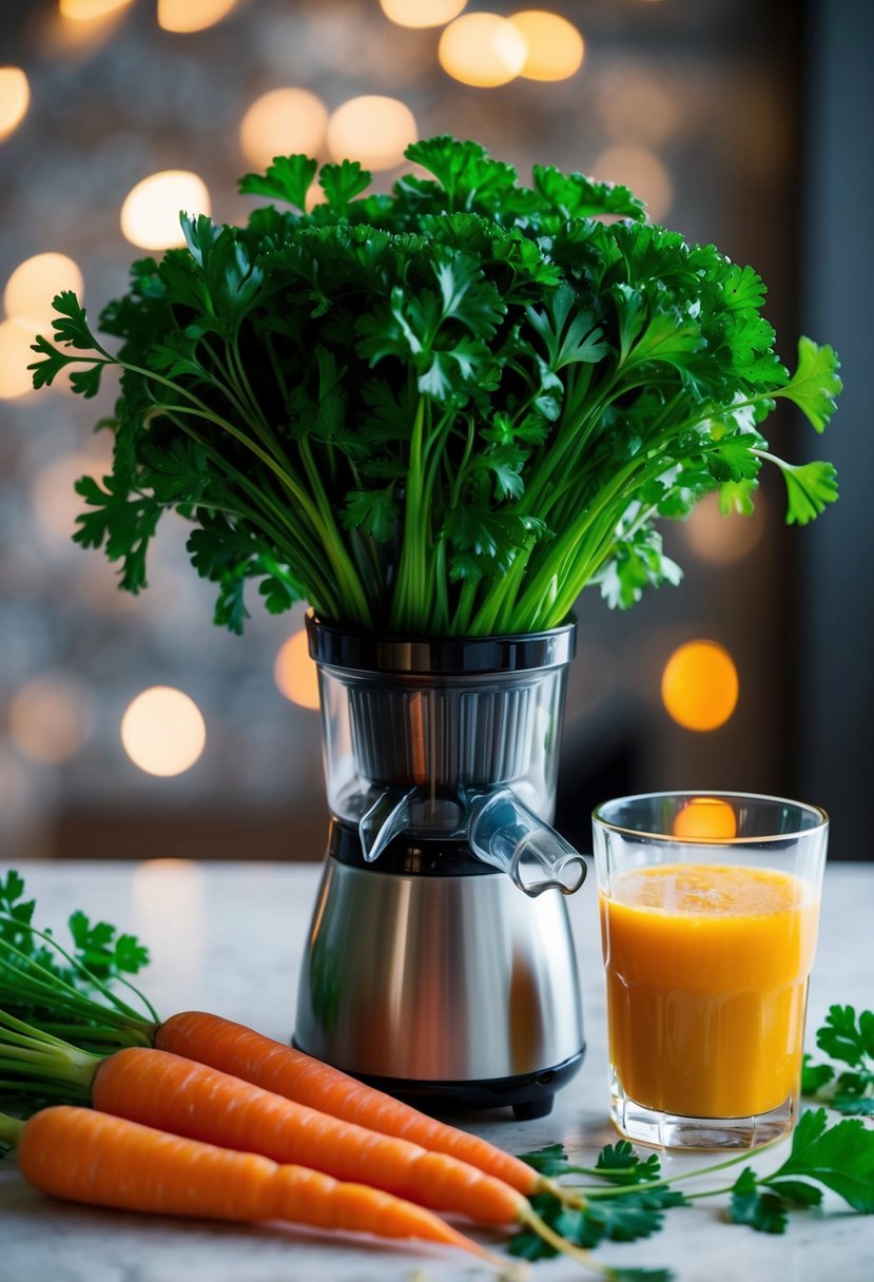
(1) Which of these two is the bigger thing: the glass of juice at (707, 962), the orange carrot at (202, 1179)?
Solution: the orange carrot
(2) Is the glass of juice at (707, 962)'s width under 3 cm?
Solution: no
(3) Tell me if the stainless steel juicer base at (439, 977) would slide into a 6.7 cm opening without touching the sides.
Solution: no
